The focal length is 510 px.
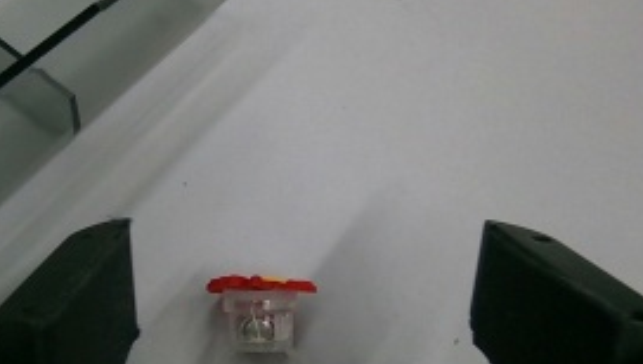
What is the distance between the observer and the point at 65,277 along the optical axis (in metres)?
0.068

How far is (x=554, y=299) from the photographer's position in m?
0.078

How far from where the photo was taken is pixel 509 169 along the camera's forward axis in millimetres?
170

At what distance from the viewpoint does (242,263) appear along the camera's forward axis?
0.422 ft

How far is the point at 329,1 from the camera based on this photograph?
0.177 metres

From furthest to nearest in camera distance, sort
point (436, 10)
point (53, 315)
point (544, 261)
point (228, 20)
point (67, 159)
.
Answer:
point (436, 10) > point (228, 20) > point (67, 159) > point (544, 261) > point (53, 315)

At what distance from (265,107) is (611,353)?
10.8 cm

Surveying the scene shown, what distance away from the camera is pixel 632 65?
21.2cm

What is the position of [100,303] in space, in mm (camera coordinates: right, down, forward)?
(-33, 18, 73)

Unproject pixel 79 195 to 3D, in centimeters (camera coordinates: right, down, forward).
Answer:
(-6.1, 0.3, 12.2)

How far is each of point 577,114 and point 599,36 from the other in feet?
0.140

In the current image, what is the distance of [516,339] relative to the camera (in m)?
0.085

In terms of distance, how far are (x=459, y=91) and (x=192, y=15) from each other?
0.090 meters

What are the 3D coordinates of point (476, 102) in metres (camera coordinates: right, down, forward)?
(0.050, -0.026, 0.178)

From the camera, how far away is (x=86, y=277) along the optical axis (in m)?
0.068

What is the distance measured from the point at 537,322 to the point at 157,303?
8.1cm

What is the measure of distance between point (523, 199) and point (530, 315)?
9.1cm

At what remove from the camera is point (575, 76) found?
199 millimetres

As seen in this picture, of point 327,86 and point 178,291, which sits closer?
point 178,291

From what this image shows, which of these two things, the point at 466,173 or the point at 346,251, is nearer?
the point at 346,251

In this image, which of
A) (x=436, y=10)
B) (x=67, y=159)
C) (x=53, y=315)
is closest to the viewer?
(x=53, y=315)

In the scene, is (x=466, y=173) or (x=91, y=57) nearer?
(x=91, y=57)
